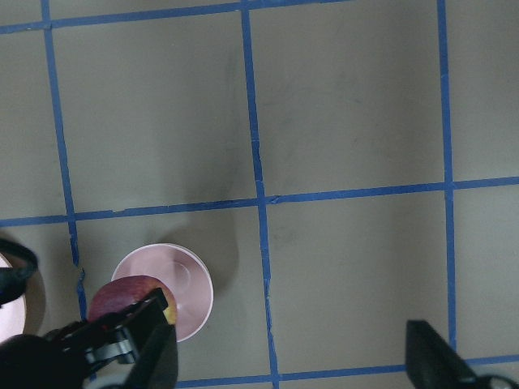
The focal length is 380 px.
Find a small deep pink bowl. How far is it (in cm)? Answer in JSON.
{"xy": [168, 262], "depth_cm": 48.6}
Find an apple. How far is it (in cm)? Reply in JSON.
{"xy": [125, 291], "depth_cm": 38.2}
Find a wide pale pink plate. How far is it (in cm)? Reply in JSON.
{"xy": [13, 312], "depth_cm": 48.4}
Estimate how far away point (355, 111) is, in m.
0.47
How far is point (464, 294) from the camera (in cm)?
48.6
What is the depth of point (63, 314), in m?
0.49
